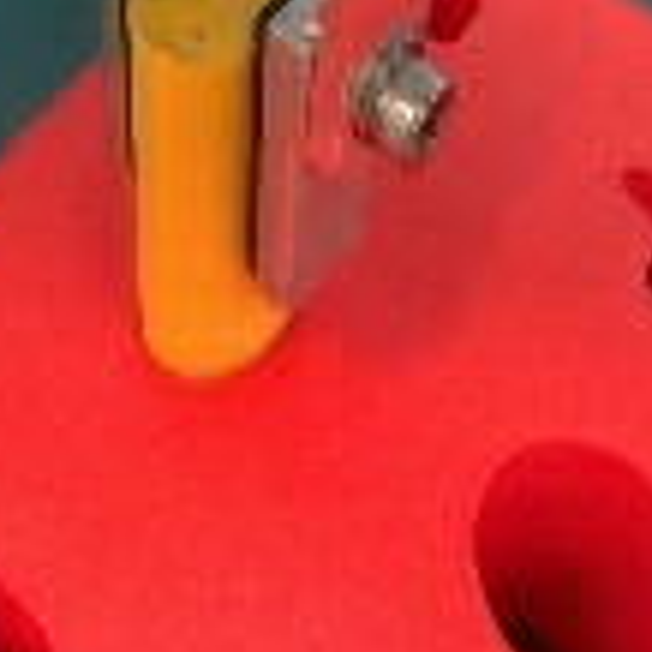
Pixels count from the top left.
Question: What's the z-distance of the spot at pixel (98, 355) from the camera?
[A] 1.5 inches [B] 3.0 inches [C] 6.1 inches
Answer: [C]

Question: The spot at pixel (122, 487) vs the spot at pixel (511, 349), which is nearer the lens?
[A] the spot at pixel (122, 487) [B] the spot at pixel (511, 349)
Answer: [A]

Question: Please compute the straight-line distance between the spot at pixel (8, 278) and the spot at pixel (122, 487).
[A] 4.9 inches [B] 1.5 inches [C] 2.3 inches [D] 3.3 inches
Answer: [B]

